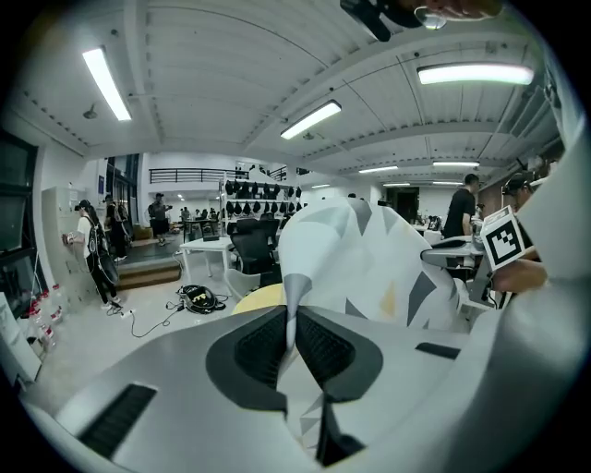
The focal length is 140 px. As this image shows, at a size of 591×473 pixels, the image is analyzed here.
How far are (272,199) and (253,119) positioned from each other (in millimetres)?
1751

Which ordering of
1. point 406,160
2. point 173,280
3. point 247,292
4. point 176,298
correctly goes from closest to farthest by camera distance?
point 247,292, point 176,298, point 173,280, point 406,160

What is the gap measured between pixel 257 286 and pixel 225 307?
2.656 feet

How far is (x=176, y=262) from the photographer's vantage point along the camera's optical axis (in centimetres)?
237.0

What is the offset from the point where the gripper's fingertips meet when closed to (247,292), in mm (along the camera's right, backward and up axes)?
(-405, -1007, -423)

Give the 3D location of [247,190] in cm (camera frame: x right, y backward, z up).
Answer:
(-97.5, -283.4, 99.7)

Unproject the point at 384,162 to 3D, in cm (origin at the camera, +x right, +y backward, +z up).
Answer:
(305.7, -384.8, 251.5)

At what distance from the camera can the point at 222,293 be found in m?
1.937

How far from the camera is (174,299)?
1.585m

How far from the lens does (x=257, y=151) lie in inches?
130.77

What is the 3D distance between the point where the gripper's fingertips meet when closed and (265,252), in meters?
1.879

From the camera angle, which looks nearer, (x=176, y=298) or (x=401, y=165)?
(x=176, y=298)

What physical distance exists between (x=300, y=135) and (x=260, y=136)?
3.020ft

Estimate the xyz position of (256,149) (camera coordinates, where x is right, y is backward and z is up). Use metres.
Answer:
(-0.987, -3.291, 2.346)

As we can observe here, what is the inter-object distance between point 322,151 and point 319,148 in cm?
16.4

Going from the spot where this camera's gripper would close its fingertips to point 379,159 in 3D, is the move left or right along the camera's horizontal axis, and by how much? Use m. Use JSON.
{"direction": "right", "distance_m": 2.746}

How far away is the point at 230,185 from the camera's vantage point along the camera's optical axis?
2.509m

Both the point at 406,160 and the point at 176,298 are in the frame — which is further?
the point at 406,160

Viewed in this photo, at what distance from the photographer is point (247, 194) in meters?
2.877

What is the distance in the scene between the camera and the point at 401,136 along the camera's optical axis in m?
1.949

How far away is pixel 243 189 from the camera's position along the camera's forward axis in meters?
2.757

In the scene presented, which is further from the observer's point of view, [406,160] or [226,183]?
[406,160]

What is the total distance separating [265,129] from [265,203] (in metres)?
1.526

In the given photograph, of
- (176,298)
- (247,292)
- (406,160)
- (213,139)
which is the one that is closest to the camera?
(247,292)

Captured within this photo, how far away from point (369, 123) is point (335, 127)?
667mm

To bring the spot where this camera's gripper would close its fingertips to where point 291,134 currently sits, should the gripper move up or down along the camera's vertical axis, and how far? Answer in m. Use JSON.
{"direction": "up", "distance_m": 1.815}

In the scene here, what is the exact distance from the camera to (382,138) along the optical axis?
2.241 metres
